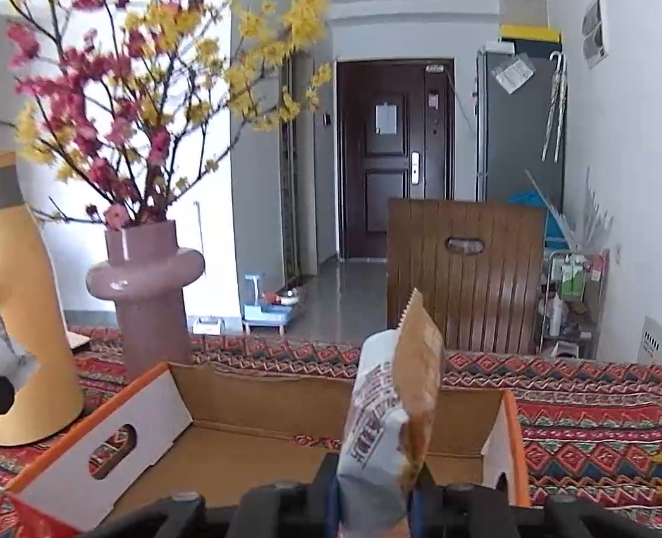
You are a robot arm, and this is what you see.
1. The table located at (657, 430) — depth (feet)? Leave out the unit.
1.3
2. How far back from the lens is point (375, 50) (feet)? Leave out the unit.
14.1
